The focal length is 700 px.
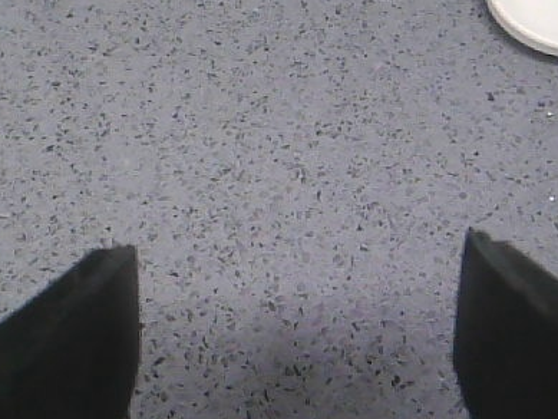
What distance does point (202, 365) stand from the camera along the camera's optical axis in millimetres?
235

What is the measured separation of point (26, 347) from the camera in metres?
0.085

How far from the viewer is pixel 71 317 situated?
0.094 meters

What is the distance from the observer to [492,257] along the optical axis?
108mm

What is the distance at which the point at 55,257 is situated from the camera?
0.249m

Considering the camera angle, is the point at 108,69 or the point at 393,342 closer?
the point at 393,342

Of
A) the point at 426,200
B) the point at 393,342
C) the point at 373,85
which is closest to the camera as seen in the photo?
the point at 393,342

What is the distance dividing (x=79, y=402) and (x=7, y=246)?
16.9cm

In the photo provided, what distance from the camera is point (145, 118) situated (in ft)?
0.894

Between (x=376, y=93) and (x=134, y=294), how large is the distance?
0.596 ft

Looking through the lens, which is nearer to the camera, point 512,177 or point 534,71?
point 512,177

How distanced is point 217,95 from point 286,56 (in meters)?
0.034

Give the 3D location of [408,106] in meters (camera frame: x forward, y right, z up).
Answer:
(0.277, 0.052, 0.041)

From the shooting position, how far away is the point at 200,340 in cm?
23.8

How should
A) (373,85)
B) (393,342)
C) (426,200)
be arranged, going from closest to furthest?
(393,342), (426,200), (373,85)

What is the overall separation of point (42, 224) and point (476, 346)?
0.182 metres

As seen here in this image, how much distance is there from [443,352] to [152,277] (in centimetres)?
10.0

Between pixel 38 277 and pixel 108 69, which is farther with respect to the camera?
pixel 108 69

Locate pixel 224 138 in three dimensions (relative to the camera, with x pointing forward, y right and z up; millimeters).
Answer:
(269, -21, 27)

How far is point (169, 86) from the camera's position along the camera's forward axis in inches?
10.97

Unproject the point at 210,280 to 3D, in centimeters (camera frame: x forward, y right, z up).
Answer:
(24.6, -2.3, -2.4)

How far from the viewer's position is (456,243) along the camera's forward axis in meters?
0.252

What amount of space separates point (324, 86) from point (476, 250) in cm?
17.7
